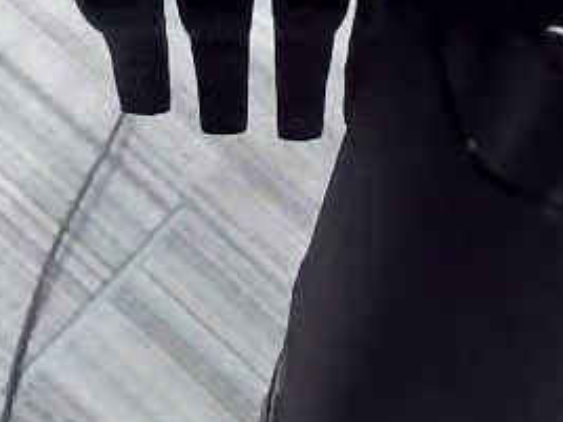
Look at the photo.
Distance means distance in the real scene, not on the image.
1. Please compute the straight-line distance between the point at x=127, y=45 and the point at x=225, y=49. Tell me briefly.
About 1.9 centimetres.
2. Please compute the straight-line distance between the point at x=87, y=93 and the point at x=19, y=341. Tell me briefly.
About 25.1 centimetres.
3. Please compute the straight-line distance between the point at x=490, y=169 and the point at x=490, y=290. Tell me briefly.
About 1.5 centimetres.
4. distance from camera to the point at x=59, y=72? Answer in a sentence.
That's 66.7 centimetres.
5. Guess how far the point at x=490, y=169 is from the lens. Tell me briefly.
Approximately 6.3 centimetres.
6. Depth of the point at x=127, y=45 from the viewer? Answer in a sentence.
It's roughly 12.2 centimetres from the lens.
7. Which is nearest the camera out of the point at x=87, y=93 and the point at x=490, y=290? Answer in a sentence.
The point at x=490, y=290 is closer.
